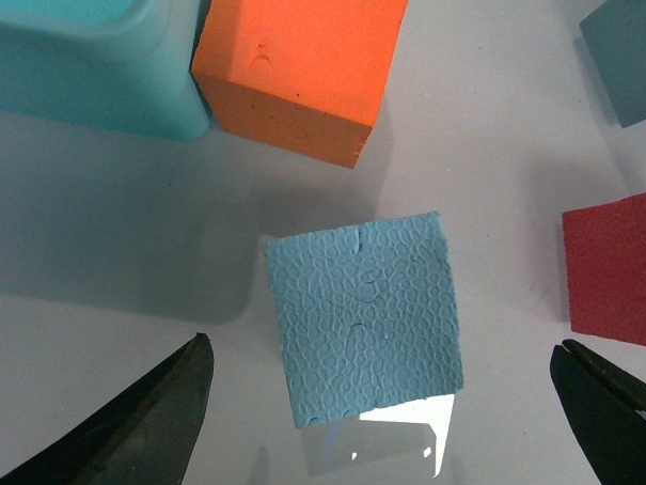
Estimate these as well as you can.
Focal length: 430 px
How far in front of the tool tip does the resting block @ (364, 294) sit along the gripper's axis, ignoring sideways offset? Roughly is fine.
Around 3 cm forward.
